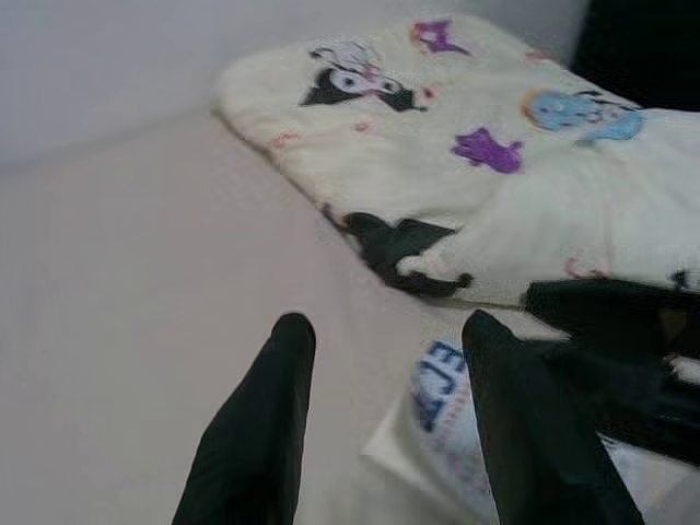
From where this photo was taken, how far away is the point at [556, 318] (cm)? 15.5 centimeters
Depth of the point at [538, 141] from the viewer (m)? 0.637 meters
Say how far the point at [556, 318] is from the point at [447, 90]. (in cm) 66.5 centimeters
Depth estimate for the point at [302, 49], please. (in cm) 78.6 centimeters
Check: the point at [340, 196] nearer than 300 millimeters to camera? no
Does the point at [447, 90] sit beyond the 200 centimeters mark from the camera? no
